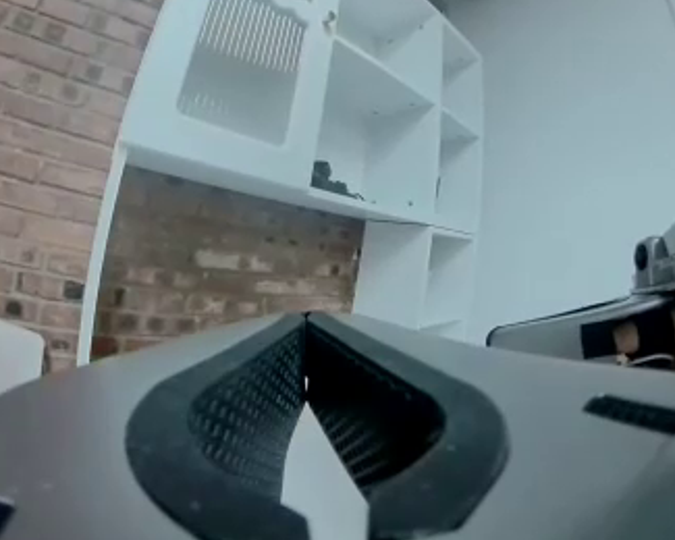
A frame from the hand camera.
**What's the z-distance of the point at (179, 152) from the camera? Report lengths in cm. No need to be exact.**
36cm

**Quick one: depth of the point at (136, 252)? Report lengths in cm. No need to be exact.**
62cm

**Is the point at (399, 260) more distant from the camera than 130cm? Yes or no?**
no

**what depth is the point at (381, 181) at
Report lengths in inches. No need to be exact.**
35in

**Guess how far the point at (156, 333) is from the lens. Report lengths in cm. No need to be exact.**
70cm

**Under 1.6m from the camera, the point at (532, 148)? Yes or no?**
yes

